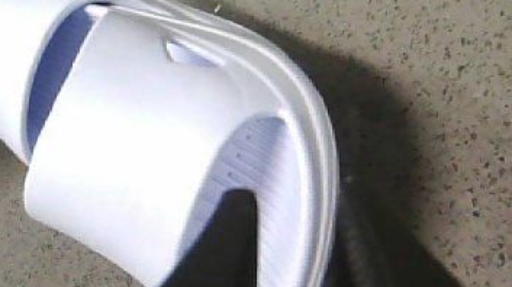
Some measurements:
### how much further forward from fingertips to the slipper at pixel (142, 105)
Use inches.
That'd be 5 inches.

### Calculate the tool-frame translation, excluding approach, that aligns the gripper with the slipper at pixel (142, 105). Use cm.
You'd move 5 centimeters to the left and 4 centimeters down.

